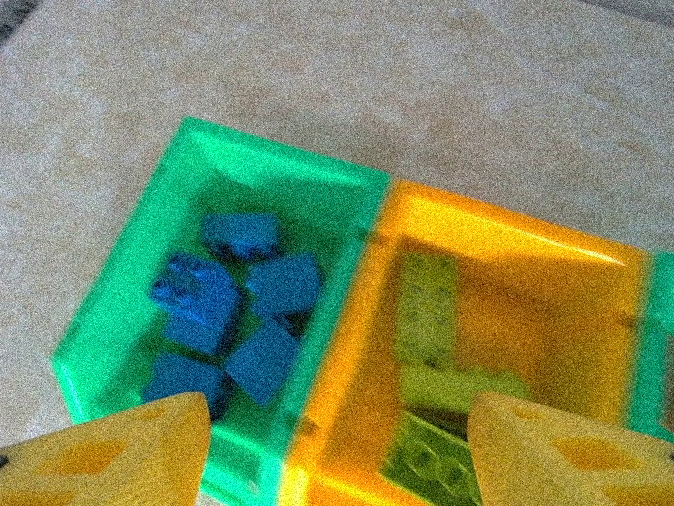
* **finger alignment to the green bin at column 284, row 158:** left: 2.7 centimeters, up: 2.5 centimeters
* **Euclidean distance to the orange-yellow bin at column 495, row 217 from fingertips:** 13.6 centimeters
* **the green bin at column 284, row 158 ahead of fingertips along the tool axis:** 14.5 centimeters
